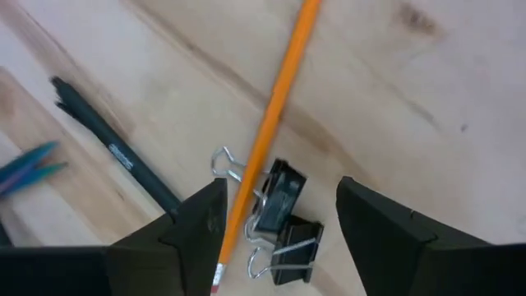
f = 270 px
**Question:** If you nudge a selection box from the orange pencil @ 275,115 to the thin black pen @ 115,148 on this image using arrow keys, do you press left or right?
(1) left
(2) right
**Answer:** (1) left

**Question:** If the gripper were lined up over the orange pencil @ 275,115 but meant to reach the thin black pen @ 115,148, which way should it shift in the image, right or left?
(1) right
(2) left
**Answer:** (2) left

